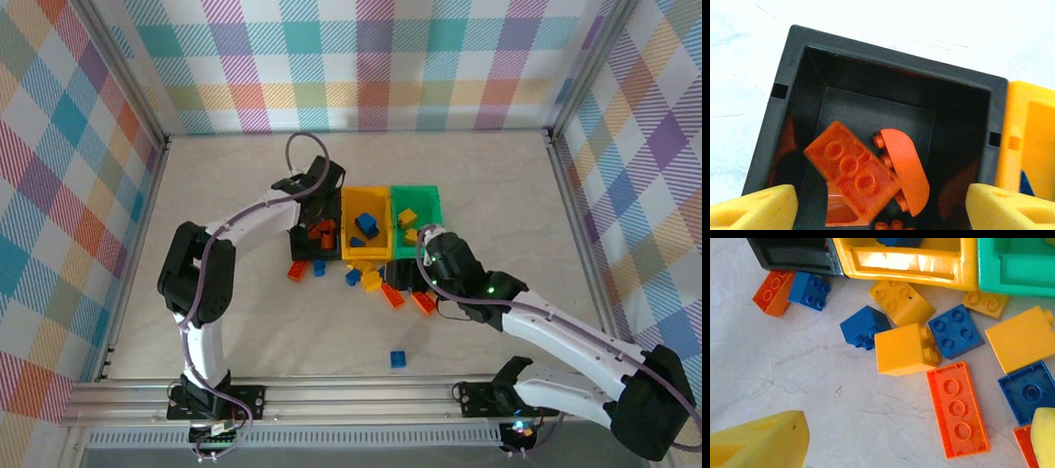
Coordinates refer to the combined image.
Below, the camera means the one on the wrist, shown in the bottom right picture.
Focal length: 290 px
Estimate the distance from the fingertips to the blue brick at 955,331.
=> Estimated at 12.8 cm.
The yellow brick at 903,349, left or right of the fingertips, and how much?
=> Roughly 1.0 cm left for the yellow brick at 903,349.
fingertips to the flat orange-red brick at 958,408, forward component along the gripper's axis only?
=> Roughly 9.0 cm.
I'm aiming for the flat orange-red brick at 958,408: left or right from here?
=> My answer: right.
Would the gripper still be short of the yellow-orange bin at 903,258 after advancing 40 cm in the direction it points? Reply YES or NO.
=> NO
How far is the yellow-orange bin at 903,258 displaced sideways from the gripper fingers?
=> About 1.0 cm left.
